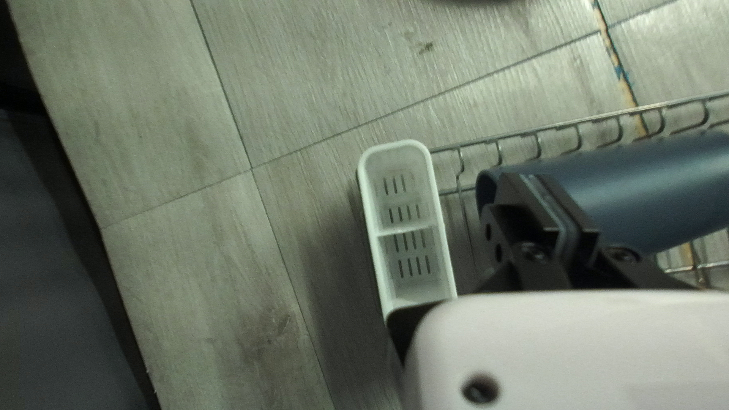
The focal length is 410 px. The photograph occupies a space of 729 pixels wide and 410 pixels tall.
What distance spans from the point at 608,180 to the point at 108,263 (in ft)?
1.393

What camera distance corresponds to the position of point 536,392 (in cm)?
6.4

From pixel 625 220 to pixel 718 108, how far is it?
178 millimetres

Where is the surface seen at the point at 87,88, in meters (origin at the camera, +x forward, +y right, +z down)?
(0.378, -0.253, -0.108)

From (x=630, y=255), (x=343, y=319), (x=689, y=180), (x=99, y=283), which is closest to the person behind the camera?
(x=630, y=255)

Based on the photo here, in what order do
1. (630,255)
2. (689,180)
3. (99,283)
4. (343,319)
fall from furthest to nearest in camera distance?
(99,283) → (343,319) → (689,180) → (630,255)

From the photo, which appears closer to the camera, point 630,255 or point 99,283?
point 630,255

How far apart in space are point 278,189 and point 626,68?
0.292m

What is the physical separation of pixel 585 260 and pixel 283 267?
27.4 cm

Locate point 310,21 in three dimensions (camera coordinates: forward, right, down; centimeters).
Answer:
(34.6, -4.3, -15.5)

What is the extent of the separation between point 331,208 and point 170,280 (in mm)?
163

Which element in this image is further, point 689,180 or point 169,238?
point 169,238

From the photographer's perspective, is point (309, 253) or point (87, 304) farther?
point (87, 304)

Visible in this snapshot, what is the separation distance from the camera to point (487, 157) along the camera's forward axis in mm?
329

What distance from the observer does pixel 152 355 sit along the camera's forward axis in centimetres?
37.5

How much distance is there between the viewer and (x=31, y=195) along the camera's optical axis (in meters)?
0.428

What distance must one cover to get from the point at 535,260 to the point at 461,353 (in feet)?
0.171

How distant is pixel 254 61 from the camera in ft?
1.163

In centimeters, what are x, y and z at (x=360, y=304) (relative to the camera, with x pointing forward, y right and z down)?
(34.6, -0.1, 8.5)

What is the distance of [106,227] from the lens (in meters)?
0.379

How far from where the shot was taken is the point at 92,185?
382 mm

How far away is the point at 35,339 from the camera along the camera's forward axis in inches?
14.20

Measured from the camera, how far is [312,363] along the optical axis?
0.353 m
